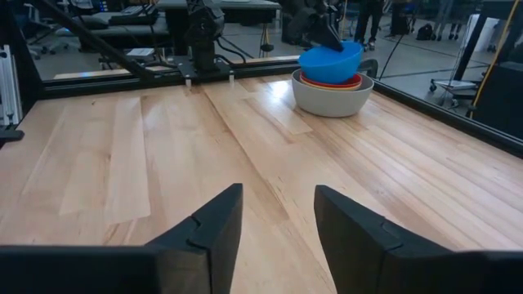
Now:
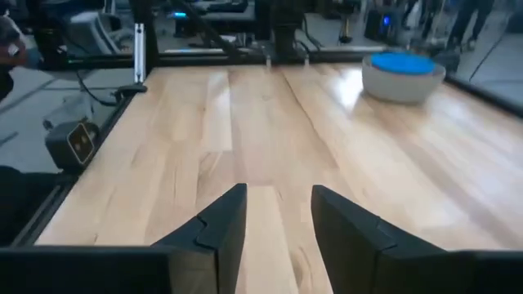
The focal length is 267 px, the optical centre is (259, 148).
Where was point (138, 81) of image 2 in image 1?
[10, 124]
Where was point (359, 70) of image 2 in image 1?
[289, 83]
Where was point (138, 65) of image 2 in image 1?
[9, 102]
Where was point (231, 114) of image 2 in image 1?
[146, 158]
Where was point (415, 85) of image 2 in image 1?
[348, 98]
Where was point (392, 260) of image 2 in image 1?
on the gripper
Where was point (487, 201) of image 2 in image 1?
[446, 226]
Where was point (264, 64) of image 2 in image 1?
[183, 84]
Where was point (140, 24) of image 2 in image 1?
[4, 46]
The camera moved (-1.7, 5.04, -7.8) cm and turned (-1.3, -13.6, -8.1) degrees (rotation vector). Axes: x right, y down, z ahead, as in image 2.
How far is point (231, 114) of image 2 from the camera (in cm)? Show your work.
Match in image 1: (146, 158)
Lens distortion: small
Without the rotation = (146, 158) rotated by (1.3, 13.6, 8.1) degrees = (215, 141)
Parallax in y = 141 - 114 = 27 px
Pixels from centre = 141 - 148 = -7 px
Depth = (focal length * move down - pixels from centre * move ahead) / parallax = (267 * 5.04 - (-7) * (-7.8)) / 27 = (1345.68 - 54.6) / 27 = 1291.08 / 27 = 47.8 cm
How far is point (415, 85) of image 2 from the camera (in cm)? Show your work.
Match in image 1: (348, 98)
Lens distortion: small
Without the rotation = (348, 98) rotated by (1.3, 13.6, 8.1) degrees = (434, 105)
Parallax in y = 105 - 85 = 20 px
Pixels from centre = 105 - 148 = -43 px
Depth = (focal length * move down - pixels from centre * move ahead) / parallax = (267 * 5.04 - (-43) * (-7.8)) / 20 = (1345.68 - 335.4) / 20 = 1010.28 / 20 = 50.5 cm
